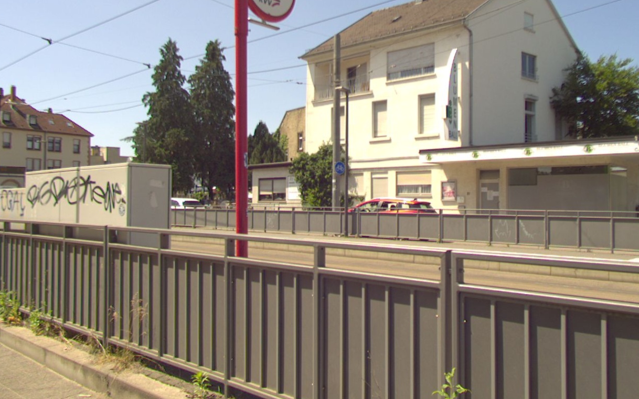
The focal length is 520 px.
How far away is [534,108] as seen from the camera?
29232mm

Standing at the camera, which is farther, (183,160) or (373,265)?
(183,160)

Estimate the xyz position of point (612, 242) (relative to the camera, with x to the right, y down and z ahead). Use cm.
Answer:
(658, 94, 1173)

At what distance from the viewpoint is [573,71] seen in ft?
104

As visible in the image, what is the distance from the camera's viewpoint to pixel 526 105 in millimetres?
29645

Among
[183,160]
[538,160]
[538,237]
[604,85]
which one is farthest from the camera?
[183,160]

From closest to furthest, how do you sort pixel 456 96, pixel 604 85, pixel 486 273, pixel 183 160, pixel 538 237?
pixel 486 273 < pixel 538 237 < pixel 456 96 < pixel 604 85 < pixel 183 160

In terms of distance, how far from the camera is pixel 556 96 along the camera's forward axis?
99.3 ft

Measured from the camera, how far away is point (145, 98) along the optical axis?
4847 centimetres

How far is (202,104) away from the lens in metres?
49.9

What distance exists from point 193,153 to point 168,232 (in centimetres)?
4550

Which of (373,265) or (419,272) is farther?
(373,265)

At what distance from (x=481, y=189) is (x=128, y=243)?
23570 mm

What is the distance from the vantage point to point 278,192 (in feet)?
113

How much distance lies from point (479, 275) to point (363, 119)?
20332 millimetres

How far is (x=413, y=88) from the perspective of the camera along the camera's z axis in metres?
27.6

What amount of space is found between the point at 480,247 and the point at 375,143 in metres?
16.6

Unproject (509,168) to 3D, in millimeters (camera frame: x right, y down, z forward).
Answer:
(8850, -1440, 24341)

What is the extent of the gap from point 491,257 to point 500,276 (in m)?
0.59

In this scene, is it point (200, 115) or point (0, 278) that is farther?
point (200, 115)

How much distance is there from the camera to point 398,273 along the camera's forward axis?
34.4 ft

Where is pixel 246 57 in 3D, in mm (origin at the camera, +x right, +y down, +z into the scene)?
(-459, -877, 3296)

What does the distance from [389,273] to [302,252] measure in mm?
4061
